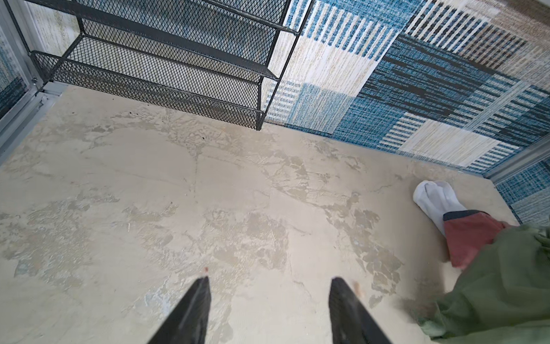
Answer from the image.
For the surface at (182, 207) and the surface at (215, 73), whose distance to the camera is larger?
Answer: the surface at (215, 73)
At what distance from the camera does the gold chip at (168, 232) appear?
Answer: gold chip not found
Is the gap between the camera and the surface at (434, 202) smaller than 100 centimeters?
Answer: yes
Where in the image do you see a white garment, and how far from the camera (in centimeters)?
Answer: (435, 199), 55.6 centimeters
